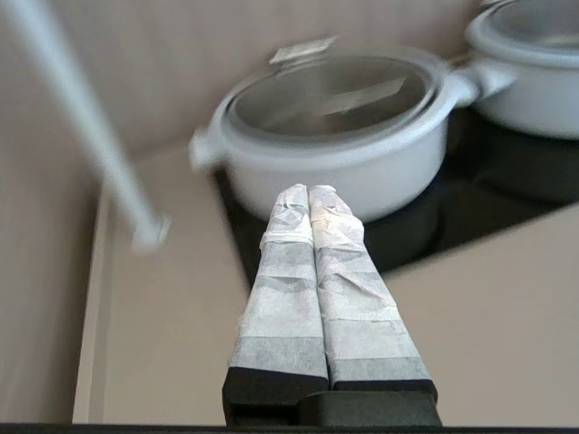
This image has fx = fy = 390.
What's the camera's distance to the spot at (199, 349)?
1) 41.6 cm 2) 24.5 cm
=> 1
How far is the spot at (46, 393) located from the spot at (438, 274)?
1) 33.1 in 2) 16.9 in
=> 2
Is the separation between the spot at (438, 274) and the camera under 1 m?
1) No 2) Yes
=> 2
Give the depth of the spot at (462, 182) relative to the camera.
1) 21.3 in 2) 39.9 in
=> 1
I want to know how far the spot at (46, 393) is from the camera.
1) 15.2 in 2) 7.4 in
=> 1
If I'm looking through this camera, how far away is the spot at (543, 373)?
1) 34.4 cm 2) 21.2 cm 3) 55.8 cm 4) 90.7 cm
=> 1
